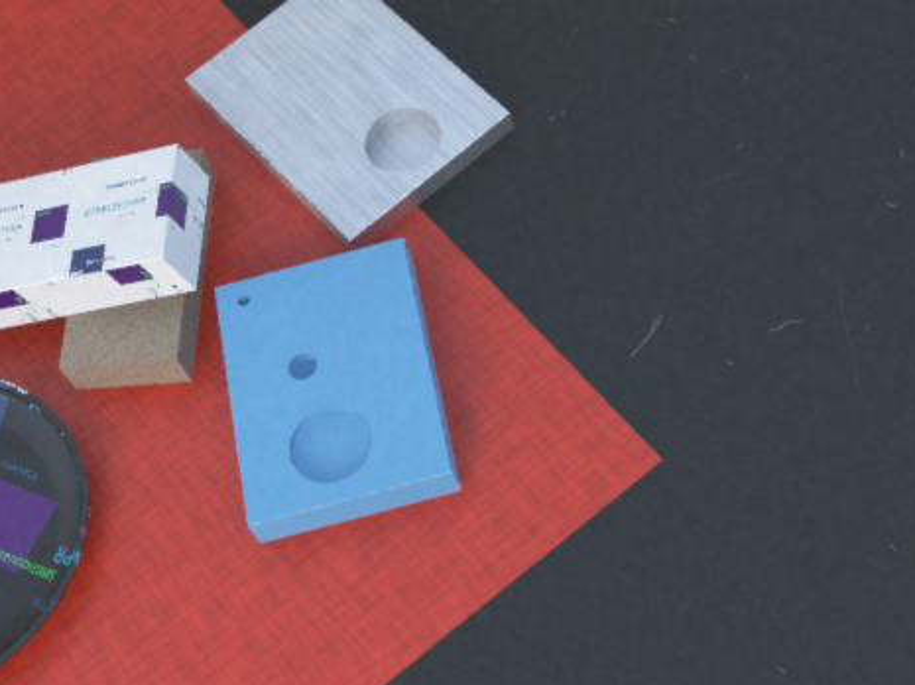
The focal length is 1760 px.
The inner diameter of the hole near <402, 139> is 3.3 cm.
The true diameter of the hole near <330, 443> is 3.3 cm.
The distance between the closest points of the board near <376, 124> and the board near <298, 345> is 0.9 cm.
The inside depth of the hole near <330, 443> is 0.4 cm.
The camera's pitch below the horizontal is 59°.
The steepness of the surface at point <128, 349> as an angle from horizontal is 0°.
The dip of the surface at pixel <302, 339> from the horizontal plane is 0°.
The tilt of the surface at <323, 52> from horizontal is 0°.
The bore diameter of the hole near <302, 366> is 1.2 cm.
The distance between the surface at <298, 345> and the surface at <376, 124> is 11.3 cm.
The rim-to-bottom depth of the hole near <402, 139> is 0.9 cm.
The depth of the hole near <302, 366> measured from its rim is 0.5 cm.
